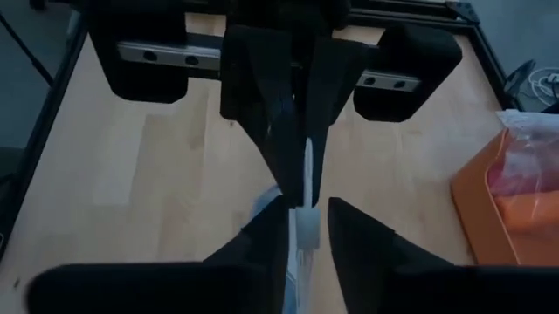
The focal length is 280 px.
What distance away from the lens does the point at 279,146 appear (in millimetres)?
118

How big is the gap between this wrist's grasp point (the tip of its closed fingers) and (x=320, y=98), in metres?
0.051

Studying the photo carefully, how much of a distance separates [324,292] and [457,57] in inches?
10.99

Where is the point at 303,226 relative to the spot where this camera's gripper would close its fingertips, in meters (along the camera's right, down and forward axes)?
(-0.002, 0.008, 0.001)

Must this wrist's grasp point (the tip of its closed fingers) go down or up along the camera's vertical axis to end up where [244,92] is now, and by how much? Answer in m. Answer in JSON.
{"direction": "up", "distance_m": 0.052}

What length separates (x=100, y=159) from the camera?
36.9 cm

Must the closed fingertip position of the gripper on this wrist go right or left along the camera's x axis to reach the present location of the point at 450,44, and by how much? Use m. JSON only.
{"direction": "right", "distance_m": 0.083}

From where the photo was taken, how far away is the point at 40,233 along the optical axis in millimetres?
320

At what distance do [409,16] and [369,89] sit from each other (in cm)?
49.4

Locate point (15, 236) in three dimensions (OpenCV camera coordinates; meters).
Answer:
(-0.301, 0.089, 0.315)

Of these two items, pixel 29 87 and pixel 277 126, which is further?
pixel 29 87

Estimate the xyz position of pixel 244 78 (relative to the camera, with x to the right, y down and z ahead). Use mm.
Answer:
(-18, -39, 138)

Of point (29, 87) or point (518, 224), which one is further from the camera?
point (29, 87)

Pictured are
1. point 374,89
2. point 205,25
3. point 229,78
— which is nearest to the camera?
point 229,78

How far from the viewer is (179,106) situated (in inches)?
16.57

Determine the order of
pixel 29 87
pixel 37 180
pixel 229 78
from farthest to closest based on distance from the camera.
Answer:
pixel 29 87
pixel 37 180
pixel 229 78

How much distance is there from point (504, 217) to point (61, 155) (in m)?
0.575

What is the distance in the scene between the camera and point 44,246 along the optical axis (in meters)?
0.314

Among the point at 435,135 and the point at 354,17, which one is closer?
the point at 435,135

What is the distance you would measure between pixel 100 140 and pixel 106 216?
0.358ft

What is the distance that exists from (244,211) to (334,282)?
139 millimetres

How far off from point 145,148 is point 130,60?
26.4 centimetres

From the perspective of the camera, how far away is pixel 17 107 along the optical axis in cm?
38.6

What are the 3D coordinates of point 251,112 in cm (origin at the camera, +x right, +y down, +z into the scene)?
(-1.5, -2.3, 14.1)

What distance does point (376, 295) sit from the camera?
2.51 inches

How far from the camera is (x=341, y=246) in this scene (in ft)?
0.284

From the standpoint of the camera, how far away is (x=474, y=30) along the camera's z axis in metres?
0.574
